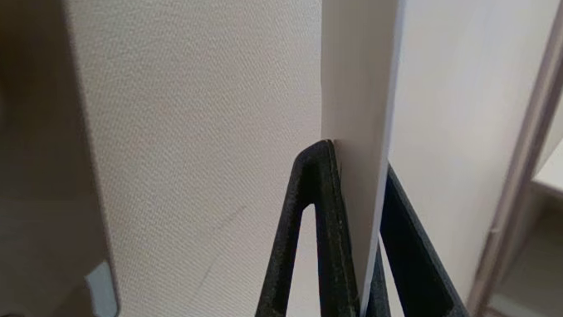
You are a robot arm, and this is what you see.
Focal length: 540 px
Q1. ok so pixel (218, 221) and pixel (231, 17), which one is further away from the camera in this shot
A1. Pixel (218, 221).

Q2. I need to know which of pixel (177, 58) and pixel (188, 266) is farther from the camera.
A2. Pixel (188, 266).

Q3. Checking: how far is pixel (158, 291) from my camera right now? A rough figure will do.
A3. 22 centimeters.

